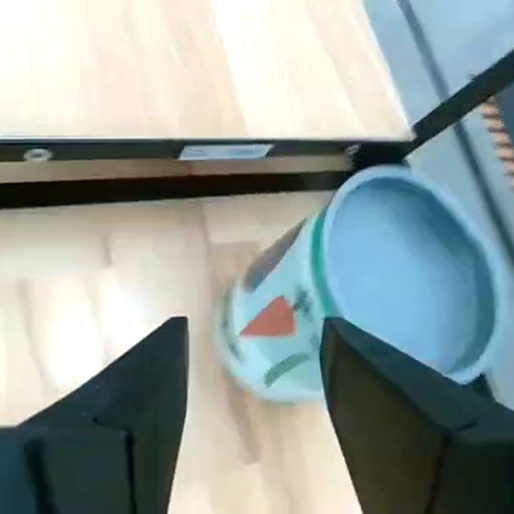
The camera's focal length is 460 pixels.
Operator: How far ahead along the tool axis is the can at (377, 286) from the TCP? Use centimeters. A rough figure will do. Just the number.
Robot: 2
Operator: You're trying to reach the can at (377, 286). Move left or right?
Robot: right
